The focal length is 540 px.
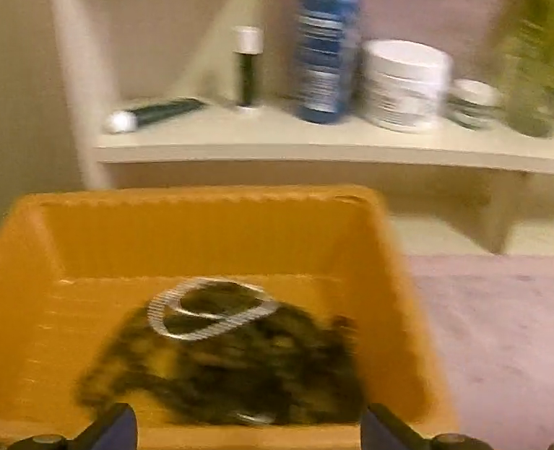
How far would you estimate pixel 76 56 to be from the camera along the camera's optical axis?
1.096ft

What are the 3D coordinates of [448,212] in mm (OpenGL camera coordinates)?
(164, 14, -499)

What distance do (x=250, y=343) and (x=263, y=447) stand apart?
0.331 ft

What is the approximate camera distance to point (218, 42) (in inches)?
16.84

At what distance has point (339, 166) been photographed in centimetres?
49.3

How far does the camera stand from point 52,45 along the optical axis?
1.375 feet

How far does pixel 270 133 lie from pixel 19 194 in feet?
0.895

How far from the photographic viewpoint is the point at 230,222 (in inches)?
14.95

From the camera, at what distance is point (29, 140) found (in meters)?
0.465

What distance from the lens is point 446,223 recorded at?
48.4cm

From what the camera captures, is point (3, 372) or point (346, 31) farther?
point (346, 31)

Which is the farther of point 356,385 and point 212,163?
point 212,163

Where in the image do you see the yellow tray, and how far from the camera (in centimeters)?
(25,274), 34.0 centimeters

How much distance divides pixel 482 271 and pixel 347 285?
0.124 m

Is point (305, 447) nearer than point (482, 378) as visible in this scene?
Yes

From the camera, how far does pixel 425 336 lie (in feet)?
0.916

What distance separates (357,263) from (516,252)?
175 mm

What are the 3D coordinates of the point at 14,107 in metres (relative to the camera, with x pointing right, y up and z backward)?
(-0.238, 0.113, -0.444)
